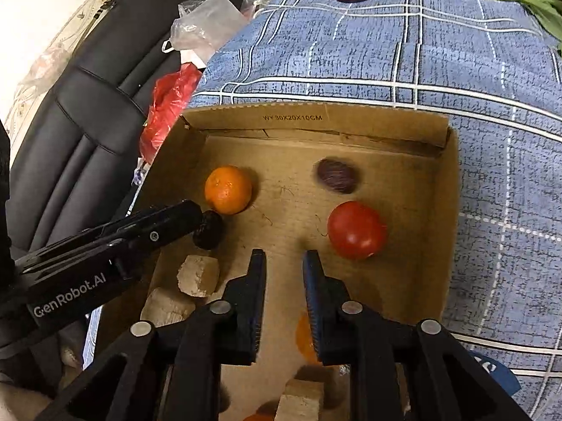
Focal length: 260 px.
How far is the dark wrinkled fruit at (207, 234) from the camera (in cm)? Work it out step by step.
Real size ~ 2.8 cm
Edge pixels: (200, 249), (219, 214)
Apparent size = sqrt((219 - 200)**2 + (249 - 214)**2) = 40 px
Depth = focal length * real size / apparent size = 260 * 2.8 / 40 = 18.2 cm
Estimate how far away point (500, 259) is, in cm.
10.6
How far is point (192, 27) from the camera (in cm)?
49.9
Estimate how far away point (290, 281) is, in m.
0.149
